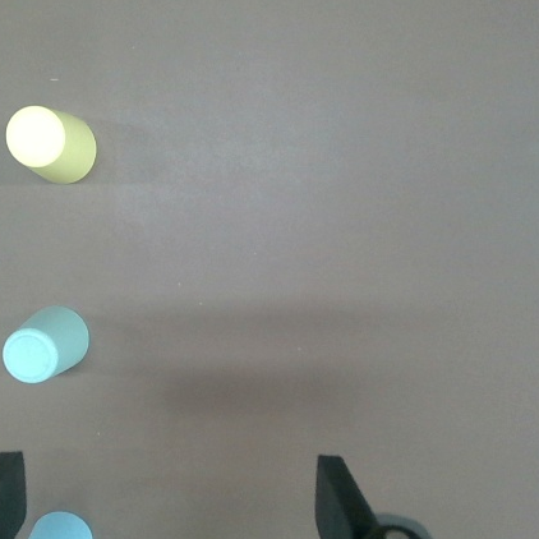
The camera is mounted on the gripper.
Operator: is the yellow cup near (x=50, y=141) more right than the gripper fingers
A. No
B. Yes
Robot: A.
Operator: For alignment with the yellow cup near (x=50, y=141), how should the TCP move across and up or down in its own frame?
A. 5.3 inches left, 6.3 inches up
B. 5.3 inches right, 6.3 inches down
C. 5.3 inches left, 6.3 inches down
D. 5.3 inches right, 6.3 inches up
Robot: A.
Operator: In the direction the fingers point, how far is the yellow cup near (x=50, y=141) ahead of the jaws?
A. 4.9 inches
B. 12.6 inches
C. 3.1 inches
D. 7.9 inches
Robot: B.
